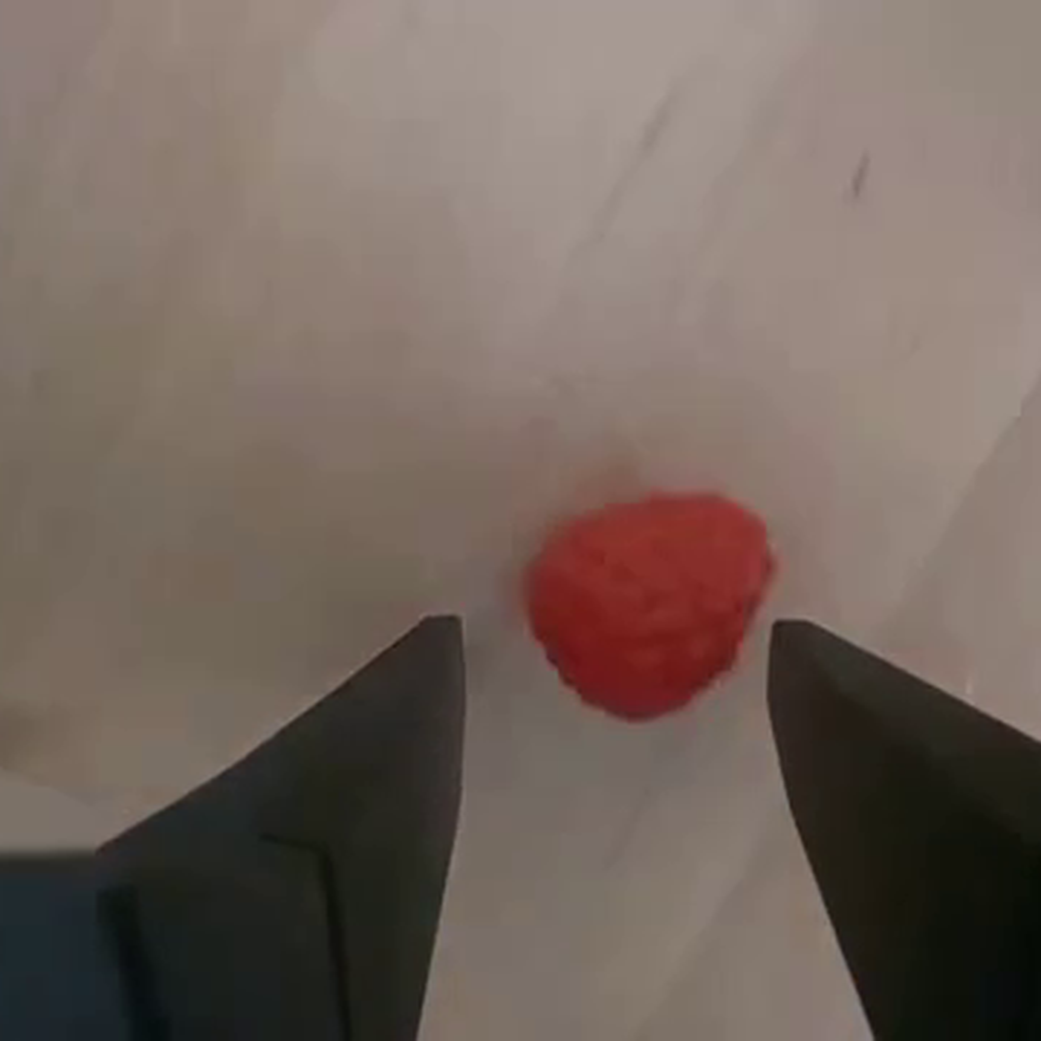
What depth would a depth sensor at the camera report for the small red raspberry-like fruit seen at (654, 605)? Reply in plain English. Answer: The image puts the small red raspberry-like fruit seen at (654, 605) at a depth of 100 millimetres.
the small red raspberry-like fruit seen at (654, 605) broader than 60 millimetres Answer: nope
